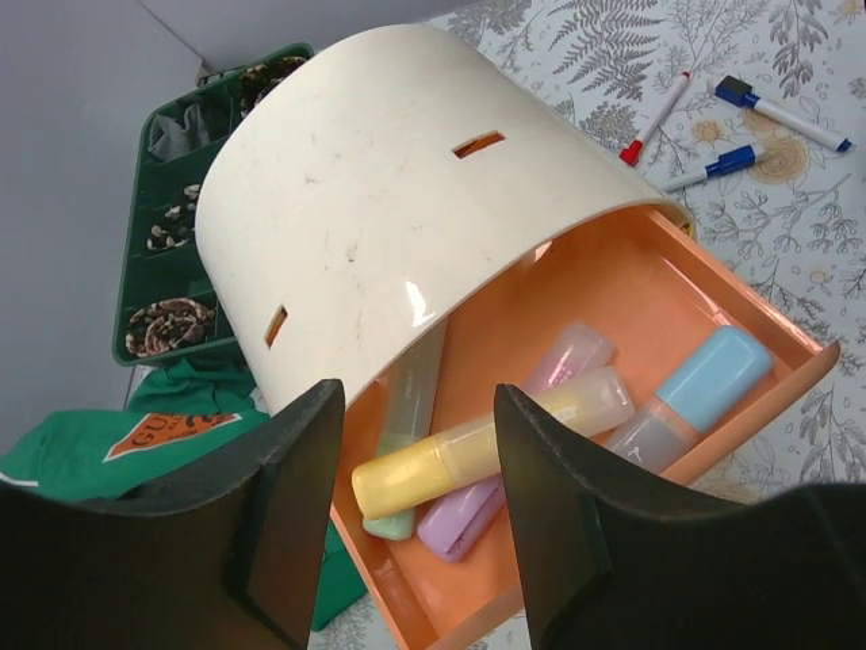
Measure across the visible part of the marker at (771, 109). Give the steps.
True size ~ 11.1 cm
Opposite edges: (715, 81), (849, 148)
Size in the image = sqrt((849 - 715)**2 + (148 - 81)**2) = 150 px
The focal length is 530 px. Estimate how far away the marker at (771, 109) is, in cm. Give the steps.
Distance from the camera = focal length * true size / size in the image = 530 * 11.1 / 150 = 39.2 cm
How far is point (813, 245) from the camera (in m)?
0.37
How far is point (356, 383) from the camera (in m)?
0.19
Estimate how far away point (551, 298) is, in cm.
24.7
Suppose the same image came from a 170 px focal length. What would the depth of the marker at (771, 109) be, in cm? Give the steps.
Distance from the camera = focal length * true size / size in the image = 170 * 11.1 / 150 = 12.6 cm
